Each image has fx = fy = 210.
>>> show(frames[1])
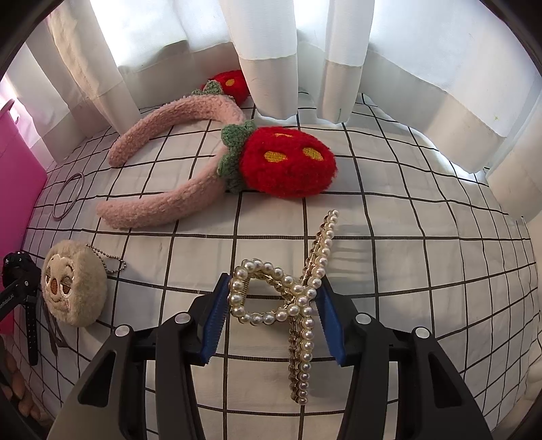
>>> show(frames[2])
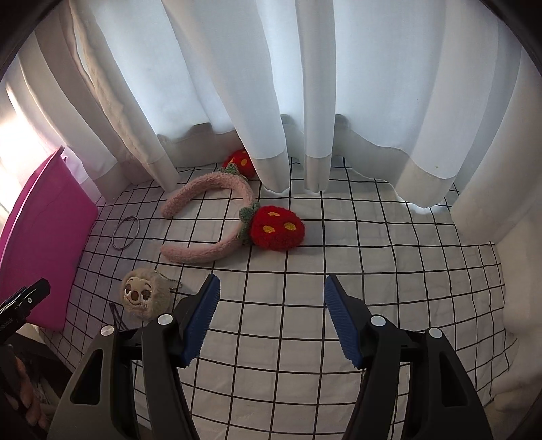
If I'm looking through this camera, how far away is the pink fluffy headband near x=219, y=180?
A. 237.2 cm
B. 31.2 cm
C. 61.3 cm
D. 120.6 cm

B.

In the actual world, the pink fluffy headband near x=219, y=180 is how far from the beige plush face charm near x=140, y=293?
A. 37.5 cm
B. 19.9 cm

B.

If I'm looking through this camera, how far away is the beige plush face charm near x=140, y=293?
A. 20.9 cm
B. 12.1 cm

A.

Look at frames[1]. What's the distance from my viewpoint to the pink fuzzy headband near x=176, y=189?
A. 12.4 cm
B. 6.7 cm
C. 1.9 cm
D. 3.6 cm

A.

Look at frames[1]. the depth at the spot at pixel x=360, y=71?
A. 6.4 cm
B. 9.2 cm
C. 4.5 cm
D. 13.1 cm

D.

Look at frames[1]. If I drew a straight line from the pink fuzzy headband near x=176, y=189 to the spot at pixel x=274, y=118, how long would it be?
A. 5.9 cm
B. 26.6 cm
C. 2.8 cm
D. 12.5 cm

D.

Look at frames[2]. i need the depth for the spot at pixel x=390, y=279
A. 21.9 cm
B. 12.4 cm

A.

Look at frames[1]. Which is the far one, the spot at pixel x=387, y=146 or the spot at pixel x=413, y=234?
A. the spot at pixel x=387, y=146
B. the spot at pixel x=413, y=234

A.

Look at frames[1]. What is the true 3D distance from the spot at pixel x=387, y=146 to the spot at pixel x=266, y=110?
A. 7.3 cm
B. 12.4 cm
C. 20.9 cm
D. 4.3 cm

B.

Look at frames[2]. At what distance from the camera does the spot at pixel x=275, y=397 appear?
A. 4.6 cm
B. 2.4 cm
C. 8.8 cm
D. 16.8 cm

D.

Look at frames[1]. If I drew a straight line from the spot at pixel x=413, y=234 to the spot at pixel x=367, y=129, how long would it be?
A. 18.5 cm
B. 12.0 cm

B.

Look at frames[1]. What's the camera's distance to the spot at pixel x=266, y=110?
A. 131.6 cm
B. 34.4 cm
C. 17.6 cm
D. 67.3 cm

C.

